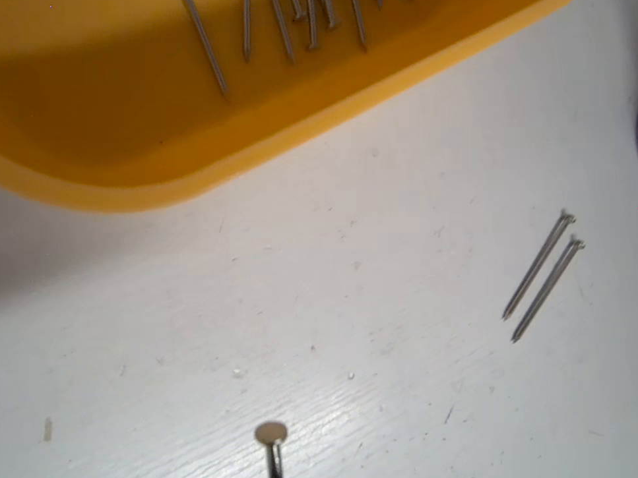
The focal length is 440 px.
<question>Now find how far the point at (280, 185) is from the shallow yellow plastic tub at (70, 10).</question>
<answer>9.5 cm</answer>
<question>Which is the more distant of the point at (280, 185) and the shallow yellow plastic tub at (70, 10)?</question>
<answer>the point at (280, 185)</answer>
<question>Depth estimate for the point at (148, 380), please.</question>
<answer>16.4 cm</answer>
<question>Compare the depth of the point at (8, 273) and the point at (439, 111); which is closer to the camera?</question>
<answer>the point at (8, 273)</answer>
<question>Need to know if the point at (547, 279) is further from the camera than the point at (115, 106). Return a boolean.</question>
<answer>true</answer>
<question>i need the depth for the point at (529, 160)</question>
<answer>26.7 cm</answer>
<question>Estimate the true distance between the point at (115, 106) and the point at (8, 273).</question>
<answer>6.6 cm</answer>
